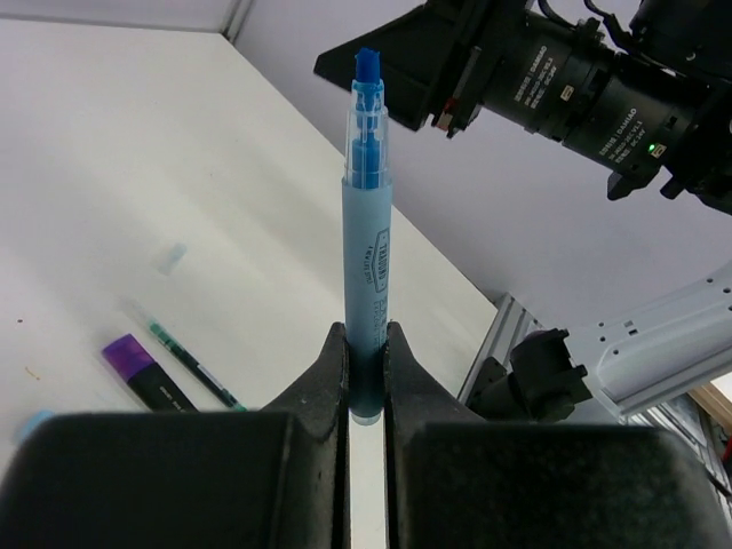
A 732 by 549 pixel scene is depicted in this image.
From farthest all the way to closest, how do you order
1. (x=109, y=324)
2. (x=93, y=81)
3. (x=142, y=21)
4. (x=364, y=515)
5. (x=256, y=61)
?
(x=256, y=61) > (x=142, y=21) > (x=93, y=81) > (x=109, y=324) > (x=364, y=515)

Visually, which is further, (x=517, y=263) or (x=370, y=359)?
(x=517, y=263)

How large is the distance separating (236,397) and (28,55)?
461 mm

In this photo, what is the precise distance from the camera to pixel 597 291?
766 millimetres

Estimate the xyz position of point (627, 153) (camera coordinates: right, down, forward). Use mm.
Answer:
(140, -68, 245)

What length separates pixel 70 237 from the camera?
15.77 inches

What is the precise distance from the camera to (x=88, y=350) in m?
0.353

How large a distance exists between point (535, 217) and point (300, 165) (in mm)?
402

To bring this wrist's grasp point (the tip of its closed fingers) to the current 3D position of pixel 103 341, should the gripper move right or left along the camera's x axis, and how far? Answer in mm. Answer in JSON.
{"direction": "left", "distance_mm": 219}

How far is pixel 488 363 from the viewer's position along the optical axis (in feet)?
2.144

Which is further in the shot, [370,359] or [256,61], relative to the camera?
[256,61]

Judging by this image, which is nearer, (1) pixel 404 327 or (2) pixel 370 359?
(2) pixel 370 359

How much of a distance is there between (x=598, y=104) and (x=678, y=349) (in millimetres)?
330

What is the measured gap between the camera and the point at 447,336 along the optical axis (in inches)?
25.56

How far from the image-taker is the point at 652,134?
23.4 cm

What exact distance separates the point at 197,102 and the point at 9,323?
1.368ft

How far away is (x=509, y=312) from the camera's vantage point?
0.798 metres

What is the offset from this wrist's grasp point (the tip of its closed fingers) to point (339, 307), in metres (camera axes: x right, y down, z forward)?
(-0.039, 0.019, 0.403)

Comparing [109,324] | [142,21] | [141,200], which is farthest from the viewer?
[142,21]

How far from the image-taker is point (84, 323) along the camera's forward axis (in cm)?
36.4

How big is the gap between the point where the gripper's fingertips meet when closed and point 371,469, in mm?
100

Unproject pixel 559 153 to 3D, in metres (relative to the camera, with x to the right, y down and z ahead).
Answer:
(0.297, -0.195, 0.706)

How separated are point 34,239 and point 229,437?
447 mm

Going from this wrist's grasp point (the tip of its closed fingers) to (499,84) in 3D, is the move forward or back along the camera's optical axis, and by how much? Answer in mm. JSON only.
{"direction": "forward", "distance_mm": 96}

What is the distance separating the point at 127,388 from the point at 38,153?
0.260 metres

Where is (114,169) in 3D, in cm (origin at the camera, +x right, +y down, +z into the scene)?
(-27.6, -11.5, 47.7)

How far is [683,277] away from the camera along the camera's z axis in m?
0.702
